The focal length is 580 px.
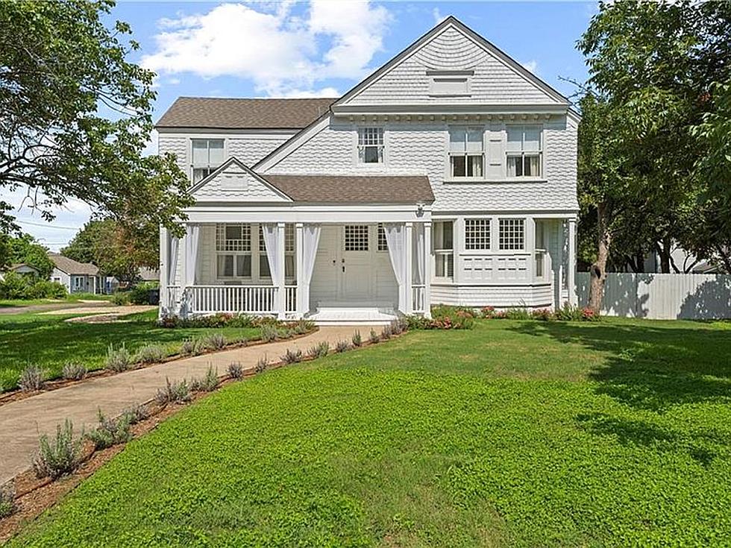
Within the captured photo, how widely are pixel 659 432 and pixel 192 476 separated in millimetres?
4775

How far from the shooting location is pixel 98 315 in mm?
25422

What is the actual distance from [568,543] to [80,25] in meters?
13.6

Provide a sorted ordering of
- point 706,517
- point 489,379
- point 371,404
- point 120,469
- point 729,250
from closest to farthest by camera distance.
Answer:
point 706,517 → point 120,469 → point 371,404 → point 489,379 → point 729,250

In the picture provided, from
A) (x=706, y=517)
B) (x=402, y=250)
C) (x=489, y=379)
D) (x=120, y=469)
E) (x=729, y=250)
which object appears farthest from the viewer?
(x=729, y=250)

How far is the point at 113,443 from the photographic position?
5977 mm

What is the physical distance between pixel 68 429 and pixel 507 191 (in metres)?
17.1

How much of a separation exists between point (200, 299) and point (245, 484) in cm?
1384

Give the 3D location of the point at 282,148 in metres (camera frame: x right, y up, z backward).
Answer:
(-2.89, 4.35, -20.02)

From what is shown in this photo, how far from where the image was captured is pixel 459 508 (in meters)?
4.45

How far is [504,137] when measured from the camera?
20.1 metres

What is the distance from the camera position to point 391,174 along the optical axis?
66.0 ft

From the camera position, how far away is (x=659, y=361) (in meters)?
10.5

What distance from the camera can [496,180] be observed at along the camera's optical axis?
65.8 feet

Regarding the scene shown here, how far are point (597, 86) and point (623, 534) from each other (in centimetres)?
1075

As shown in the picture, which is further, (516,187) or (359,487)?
(516,187)

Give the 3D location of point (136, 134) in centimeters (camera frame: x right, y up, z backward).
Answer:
(-543, 330, -1364)

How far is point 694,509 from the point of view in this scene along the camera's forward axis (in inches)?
173

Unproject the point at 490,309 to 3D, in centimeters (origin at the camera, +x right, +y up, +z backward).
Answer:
(426, -120, -1964)

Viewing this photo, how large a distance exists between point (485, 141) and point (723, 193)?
1357 centimetres

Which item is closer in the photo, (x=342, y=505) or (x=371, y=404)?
(x=342, y=505)

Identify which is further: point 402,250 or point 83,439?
point 402,250

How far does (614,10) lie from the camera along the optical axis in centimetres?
1191
